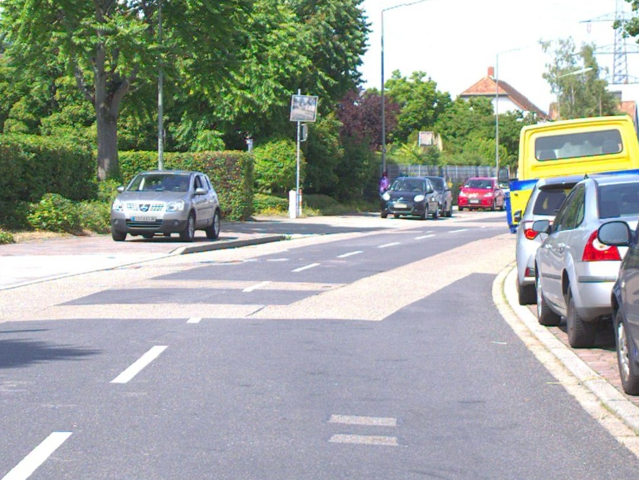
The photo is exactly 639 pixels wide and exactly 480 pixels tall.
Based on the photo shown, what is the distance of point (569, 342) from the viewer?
1810 cm

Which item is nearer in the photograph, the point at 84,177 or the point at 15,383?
the point at 15,383

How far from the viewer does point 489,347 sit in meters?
17.3

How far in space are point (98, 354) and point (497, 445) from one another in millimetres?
5338

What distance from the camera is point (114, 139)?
66.1m

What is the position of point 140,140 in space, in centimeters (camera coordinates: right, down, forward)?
(-581, -321, 6650)

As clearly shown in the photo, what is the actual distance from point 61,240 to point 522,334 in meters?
22.4

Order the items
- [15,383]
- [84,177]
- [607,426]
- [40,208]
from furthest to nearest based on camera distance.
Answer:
[84,177], [40,208], [15,383], [607,426]

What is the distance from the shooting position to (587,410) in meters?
13.3

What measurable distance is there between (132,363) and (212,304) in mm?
7126

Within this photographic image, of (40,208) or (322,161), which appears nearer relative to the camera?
(40,208)

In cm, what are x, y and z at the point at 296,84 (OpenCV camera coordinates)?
(-83, -556, 7393)

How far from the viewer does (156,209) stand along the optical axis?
146ft

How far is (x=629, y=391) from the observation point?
47.0ft

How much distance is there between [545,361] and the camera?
16389 millimetres

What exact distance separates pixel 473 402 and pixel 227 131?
60521 millimetres

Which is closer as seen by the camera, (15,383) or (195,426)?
(195,426)

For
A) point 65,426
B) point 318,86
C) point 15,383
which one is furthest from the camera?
point 318,86

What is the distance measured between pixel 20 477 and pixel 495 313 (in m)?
11.9

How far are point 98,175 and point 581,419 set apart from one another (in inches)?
1691

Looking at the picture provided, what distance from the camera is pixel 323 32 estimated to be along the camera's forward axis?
75.2 metres

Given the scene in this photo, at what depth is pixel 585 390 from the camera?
14464 millimetres

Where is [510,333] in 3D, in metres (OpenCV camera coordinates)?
(1.73, 0.84, 18.77)
